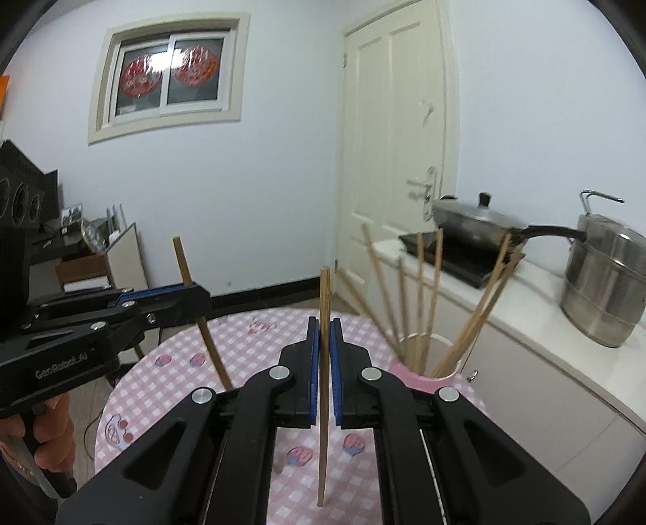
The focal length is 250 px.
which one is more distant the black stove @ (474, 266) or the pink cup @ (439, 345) The black stove
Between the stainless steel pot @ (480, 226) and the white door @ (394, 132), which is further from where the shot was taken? The white door
